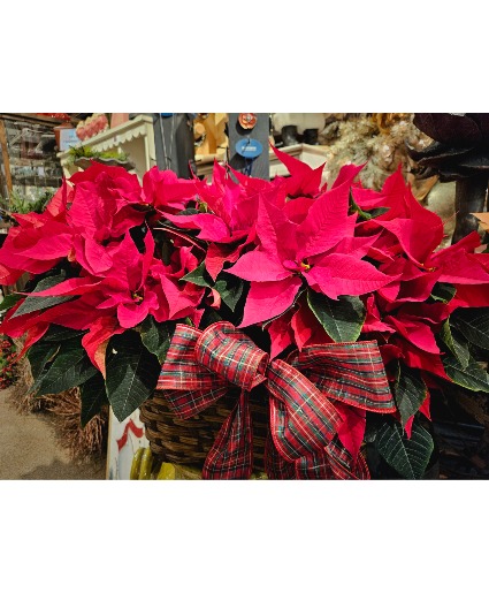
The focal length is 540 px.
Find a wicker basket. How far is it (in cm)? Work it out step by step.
Location: (200, 428)
Opposite edges: (146, 433), (268, 423)
Size in the image = √((268 - 146)² + (433 - 423)²) = 122 px
True size ≈ 18.7 cm
Distance = focal length · true size / size in the image = 540 · 18.7 / 122 = 82.8 cm
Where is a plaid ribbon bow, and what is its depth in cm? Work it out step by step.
Location: (288, 400)
Opposite edges: (159, 377), (391, 411)
Size in the image = √((391 - 159)² + (411 - 377)²) = 234 px
True size ≈ 29.4 cm
Distance = focal length · true size / size in the image = 540 · 29.4 / 234 = 67.8 cm
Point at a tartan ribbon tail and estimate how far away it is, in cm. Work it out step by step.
Location: (298, 412)
Opposite edges: (279, 360), (313, 451)
Size in the image = √((313 - 279)² + (451 - 360)²) = 97 px
True size ≈ 11.9 cm
Distance = focal length · true size / size in the image = 540 · 11.9 / 97 = 66.2 cm
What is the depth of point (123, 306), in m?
0.707
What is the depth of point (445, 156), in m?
0.960
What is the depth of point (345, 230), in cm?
68.6
